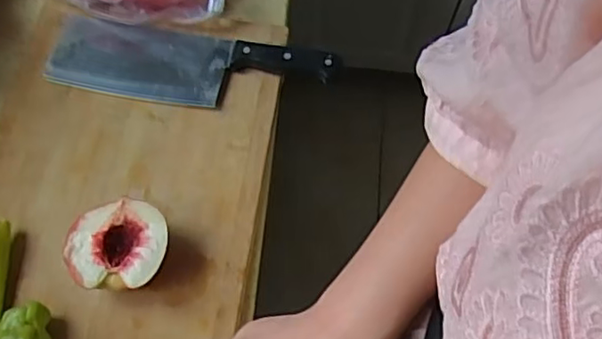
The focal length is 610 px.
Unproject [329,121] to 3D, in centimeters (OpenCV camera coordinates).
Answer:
(5.9, -9.7, 124.7)

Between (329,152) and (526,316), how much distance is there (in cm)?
109.9

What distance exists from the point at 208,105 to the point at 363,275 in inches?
10.78

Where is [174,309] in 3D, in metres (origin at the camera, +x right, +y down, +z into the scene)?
(-0.102, 0.113, 0.496)

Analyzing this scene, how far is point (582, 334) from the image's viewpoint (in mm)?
184

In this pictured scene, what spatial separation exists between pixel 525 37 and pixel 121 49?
423mm

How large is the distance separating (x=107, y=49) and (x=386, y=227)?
1.179ft

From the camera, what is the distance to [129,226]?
486 mm

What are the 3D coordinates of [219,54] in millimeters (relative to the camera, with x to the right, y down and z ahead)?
(-78, -109, 586)

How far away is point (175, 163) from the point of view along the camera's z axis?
54.4cm

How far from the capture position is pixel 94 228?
1.578ft

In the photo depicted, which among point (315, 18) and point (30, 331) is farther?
point (315, 18)

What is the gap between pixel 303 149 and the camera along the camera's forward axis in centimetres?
125.4

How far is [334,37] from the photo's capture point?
1616 mm

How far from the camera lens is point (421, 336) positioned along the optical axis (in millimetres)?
352

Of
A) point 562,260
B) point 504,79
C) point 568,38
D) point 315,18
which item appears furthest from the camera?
point 315,18

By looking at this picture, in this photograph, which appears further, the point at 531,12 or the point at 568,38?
the point at 531,12

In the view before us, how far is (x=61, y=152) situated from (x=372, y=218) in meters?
0.94

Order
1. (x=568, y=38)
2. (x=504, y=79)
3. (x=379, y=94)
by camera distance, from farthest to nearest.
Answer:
1. (x=379, y=94)
2. (x=504, y=79)
3. (x=568, y=38)

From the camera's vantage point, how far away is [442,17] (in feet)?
5.50

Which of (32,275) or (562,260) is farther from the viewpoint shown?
(32,275)

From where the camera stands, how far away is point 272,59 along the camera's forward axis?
22.77 inches

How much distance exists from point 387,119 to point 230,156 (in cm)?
80.5
